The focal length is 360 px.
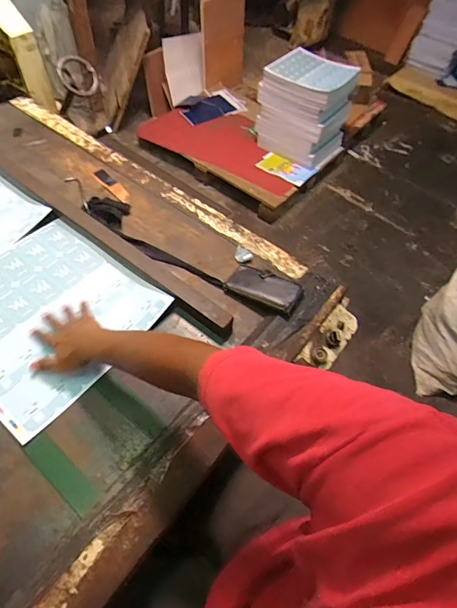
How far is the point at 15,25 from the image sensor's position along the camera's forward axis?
106.6cm

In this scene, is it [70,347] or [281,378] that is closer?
[281,378]

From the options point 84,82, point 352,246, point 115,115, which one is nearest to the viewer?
point 84,82

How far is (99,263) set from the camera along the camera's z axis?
2.620 ft

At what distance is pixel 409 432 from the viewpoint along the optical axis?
232mm

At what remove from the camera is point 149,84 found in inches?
95.94

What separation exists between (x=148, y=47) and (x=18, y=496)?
8.434 ft

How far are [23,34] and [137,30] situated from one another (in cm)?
152.0

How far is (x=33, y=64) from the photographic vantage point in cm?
113.9

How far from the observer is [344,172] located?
7.701ft

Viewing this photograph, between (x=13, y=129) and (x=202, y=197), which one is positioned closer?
(x=13, y=129)

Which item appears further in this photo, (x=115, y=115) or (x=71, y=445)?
(x=115, y=115)

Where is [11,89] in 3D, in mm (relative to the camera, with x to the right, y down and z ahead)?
(-724, -716, 1197)

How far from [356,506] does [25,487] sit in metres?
0.53

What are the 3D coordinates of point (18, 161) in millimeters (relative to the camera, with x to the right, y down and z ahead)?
(-572, -389, 978)

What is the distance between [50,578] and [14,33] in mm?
1373

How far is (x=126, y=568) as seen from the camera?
0.49m

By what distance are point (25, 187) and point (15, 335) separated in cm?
42.7

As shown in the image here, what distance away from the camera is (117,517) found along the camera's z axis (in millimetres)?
520

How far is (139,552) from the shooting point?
1.660 feet

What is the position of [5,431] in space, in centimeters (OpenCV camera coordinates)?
(-36.9, 21.1, 59.3)

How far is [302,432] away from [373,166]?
97.85 inches

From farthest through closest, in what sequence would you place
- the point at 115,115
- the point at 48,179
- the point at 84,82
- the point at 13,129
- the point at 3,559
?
the point at 115,115 > the point at 84,82 > the point at 13,129 > the point at 48,179 > the point at 3,559
